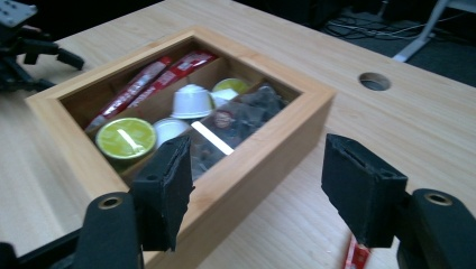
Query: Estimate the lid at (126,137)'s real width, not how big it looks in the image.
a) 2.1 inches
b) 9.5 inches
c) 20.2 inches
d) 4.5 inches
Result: a)
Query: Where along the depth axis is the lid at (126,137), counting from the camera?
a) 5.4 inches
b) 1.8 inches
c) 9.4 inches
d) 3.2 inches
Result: c)
